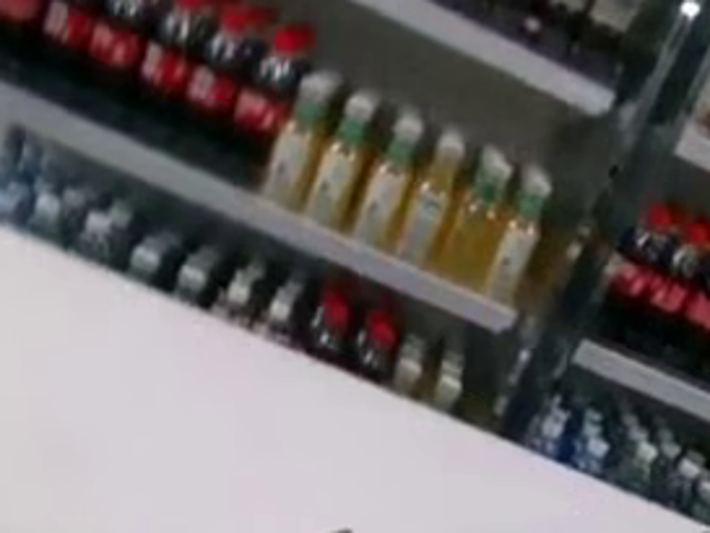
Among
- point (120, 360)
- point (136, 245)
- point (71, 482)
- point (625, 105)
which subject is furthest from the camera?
point (136, 245)

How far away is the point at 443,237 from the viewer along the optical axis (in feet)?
4.328

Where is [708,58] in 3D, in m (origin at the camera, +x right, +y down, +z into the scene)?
(0.480, -0.283, 1.130)

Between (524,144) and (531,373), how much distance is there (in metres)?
0.513

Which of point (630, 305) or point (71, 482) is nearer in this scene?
point (71, 482)

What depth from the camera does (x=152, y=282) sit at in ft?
4.441

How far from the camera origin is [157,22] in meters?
1.292

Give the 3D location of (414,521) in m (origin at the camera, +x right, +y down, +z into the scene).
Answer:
(0.032, 0.135, 0.448)

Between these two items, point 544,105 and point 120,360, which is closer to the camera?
point 120,360

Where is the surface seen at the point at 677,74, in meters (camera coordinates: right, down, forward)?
(0.437, -0.261, 1.134)

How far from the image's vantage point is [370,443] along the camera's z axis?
516mm

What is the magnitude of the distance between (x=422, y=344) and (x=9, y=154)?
746 mm

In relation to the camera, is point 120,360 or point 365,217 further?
point 365,217

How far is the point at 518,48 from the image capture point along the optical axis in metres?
1.241

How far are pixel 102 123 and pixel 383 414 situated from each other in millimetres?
882

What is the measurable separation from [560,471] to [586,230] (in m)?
0.651

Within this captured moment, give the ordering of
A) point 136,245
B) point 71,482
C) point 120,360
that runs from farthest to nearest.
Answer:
point 136,245 > point 120,360 > point 71,482

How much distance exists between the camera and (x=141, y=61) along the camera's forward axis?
1.299 meters

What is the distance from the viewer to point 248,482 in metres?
0.426

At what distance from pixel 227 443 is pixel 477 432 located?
204mm

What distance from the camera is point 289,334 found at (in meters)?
1.348

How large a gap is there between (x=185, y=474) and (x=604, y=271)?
901mm

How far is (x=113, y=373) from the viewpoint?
47.8 cm
